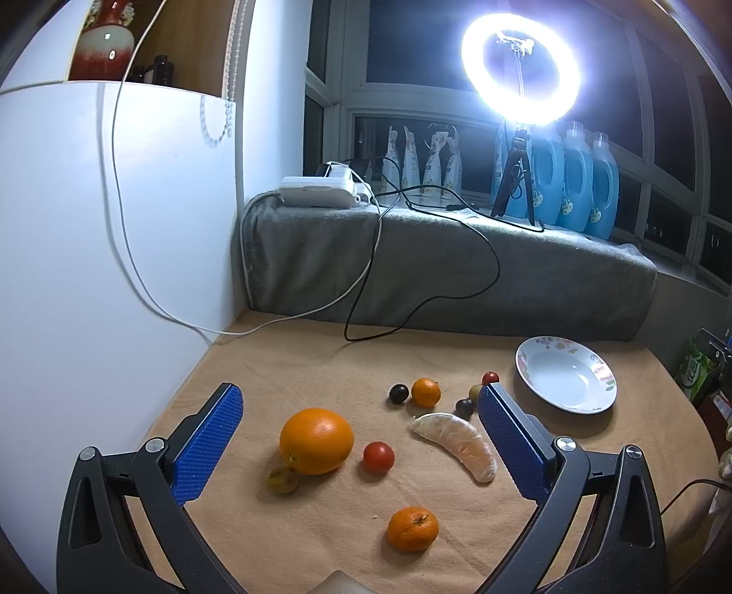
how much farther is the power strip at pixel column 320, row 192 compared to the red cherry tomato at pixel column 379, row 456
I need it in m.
0.183
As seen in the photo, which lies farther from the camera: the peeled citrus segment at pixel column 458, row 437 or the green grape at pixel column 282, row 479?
peeled citrus segment
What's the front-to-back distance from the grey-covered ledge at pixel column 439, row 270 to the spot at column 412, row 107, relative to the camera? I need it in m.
0.477
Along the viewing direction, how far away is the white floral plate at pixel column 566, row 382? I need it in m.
0.325
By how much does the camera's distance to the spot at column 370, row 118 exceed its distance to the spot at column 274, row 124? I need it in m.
0.502
